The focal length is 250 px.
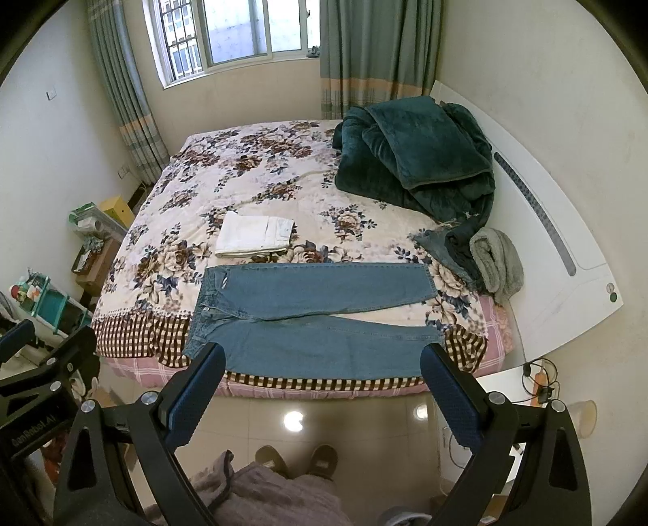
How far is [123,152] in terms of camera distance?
57.95 inches

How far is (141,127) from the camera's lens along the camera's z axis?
144.7cm

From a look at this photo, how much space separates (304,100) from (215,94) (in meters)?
0.718

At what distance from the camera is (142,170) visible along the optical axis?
1.763m

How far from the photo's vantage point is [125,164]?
1536 millimetres

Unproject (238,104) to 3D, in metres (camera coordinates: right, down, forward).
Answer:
(-0.649, -1.326, 1.533)

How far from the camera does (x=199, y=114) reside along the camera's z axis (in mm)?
1575

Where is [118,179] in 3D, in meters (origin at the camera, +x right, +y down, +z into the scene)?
(-1.753, -0.819, 1.502)

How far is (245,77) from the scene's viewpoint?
53.38 inches

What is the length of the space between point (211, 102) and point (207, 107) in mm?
47

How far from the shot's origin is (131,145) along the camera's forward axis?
152.9 centimetres

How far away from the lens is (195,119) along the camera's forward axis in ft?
5.262

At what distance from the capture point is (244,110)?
1.580 m

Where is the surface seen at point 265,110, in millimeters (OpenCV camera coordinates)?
(-434, -1265, 1592)
